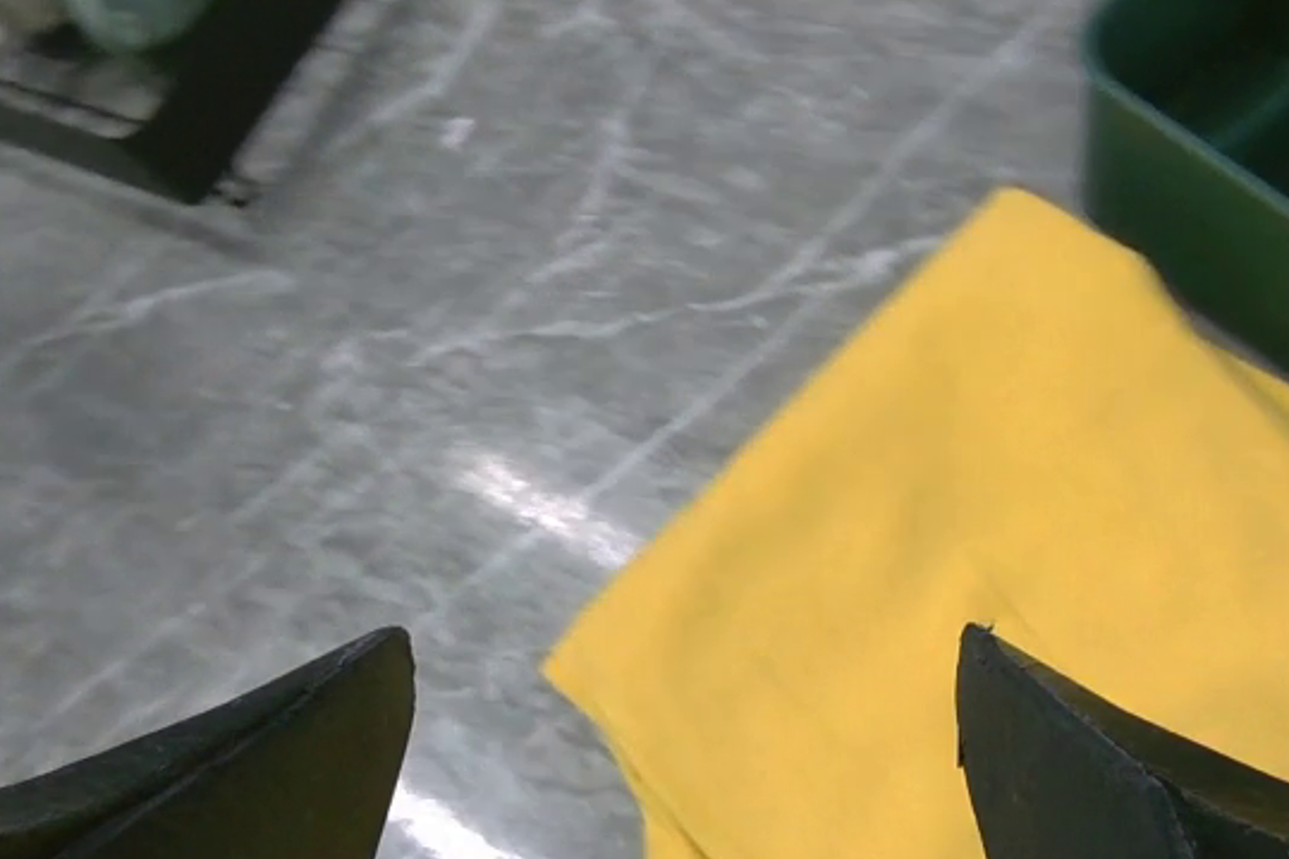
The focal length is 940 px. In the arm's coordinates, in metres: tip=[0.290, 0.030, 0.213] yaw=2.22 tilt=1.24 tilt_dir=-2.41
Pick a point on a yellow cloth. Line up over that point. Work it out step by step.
Yellow cloth: at (1031, 458)
Where the gripper would land: (821, 773)
Error right in the picture ≈ 0.076 m
Error up in the picture ≈ 0.104 m
Picture right, in the arm's axes = (cos(yaw), sin(yaw)) = (cos(2.22), sin(2.22)) = (-0.605, 0.797)
Picture up, in the arm's axes = (-sin(yaw), cos(yaw)) = (-0.797, -0.605)
Move = error right · picture right + error up · picture up = 0.076 · (-0.605, 0.797) + 0.104 · (-0.797, -0.605) = (-0.129, -0.002) m
Target = tip + move = (0.290, 0.030) + (-0.129, -0.002) = (0.161, 0.028) m
Distance to move = √((-0.129)² + (-0.002)²) = 0.129 m
Lined up to begin with (within 0.02 m)? 0.129 ≥ 0.02, so no
